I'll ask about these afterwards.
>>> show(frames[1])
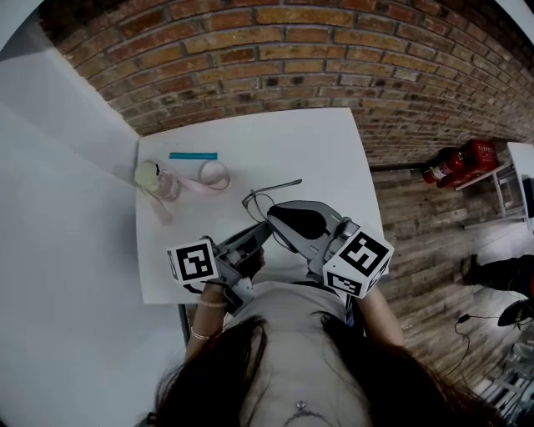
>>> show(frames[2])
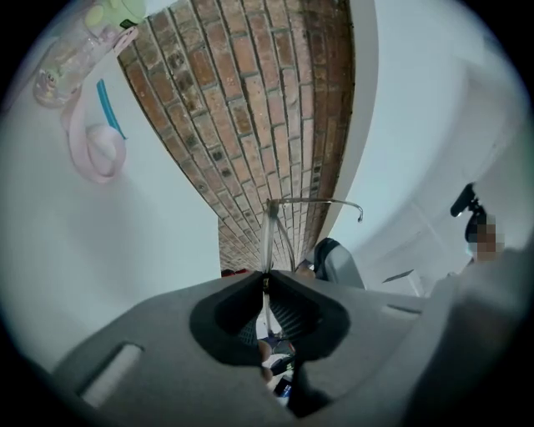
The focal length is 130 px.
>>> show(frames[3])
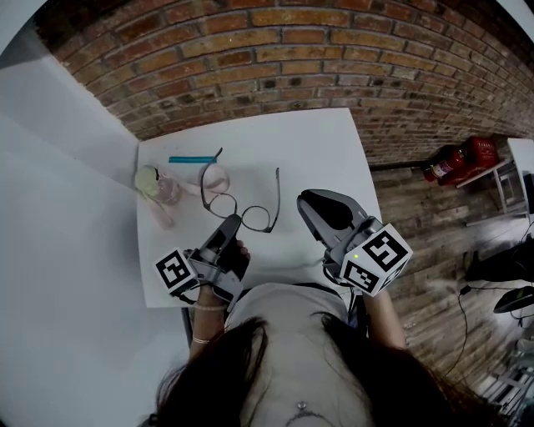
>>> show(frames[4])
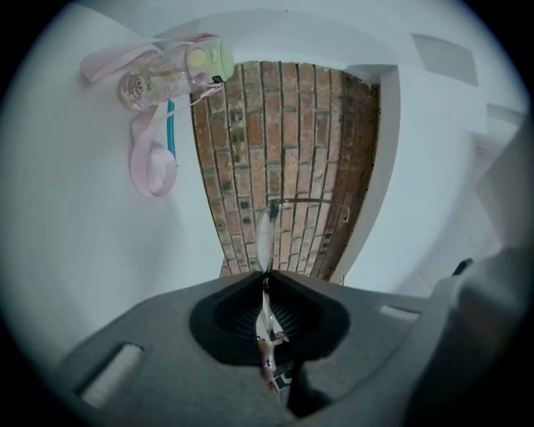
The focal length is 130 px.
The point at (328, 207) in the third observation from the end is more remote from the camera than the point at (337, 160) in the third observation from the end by 0.365 metres.
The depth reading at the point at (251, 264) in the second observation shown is 1.416 metres.
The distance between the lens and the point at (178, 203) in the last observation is 0.302 metres.
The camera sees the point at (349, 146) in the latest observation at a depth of 0.420 metres.
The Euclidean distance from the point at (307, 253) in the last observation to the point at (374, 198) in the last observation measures 0.473 metres.
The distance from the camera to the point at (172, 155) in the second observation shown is 0.355 metres.
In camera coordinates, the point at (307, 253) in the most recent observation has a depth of 0.736 metres.
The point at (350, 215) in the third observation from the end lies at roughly 0.849 metres from the camera.
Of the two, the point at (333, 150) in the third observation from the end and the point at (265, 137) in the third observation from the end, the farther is the point at (333, 150) in the third observation from the end.
